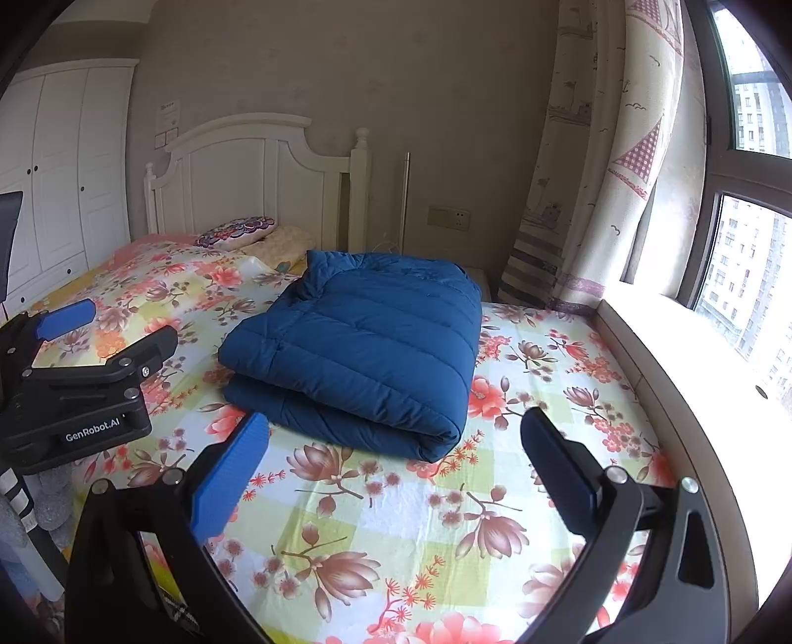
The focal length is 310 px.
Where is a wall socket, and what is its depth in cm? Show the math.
Pixel: (446, 218)
Edges: (428, 214), (470, 222)
Apparent span = sqrt((470 - 428)^2 + (222 - 214)^2) = 43 px
True span: about 17.6 cm
Distance from the camera = focal length * true span / apparent span = 310 * 17.6 / 43 = 126.9 cm
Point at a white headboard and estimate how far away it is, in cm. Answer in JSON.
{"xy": [235, 166], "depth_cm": 117.9}
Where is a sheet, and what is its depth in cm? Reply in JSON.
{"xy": [347, 546], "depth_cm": 21.8}
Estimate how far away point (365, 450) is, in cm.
30.6
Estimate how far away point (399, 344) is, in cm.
31.8
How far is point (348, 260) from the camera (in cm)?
47.5
